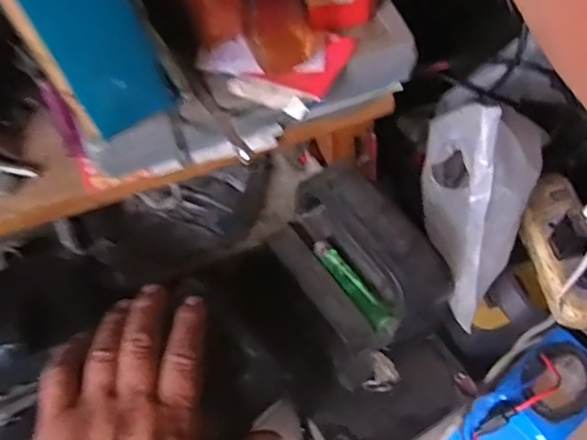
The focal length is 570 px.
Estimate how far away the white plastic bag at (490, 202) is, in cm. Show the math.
Endpoints: (501, 104), (464, 330)
Real span ~ 16.6 cm
Apparent span = sqrt((501 - 464)**2 + (330 - 104)**2) = 229 px
Depth = focal length * real span / apparent span = 570 * 16.6 / 229 = 41.3 cm
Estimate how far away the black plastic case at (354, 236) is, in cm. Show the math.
Endpoints: (304, 180), (425, 334)
Real span ~ 13.9 cm
Apparent span = sqrt((425 - 304)**2 + (334 - 180)**2) = 196 px
Depth = focal length * real span / apparent span = 570 * 13.9 / 196 = 40.4 cm
